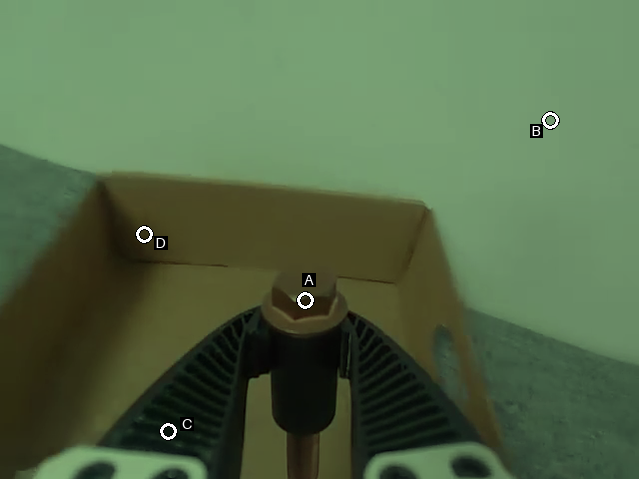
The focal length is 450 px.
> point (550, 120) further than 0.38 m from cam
nope
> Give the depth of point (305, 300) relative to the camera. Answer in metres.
0.112 m
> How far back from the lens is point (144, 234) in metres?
0.288 m
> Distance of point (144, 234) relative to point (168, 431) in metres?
0.228 m
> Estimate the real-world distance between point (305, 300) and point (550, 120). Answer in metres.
0.180 m
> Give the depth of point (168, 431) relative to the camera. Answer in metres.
0.081 m
